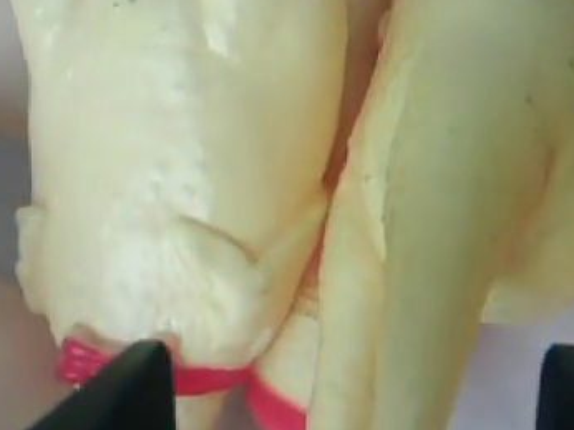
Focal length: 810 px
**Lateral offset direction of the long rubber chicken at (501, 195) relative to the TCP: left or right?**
Easy: right.

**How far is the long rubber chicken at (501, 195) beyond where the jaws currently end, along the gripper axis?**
Around 0.046 meters to go.

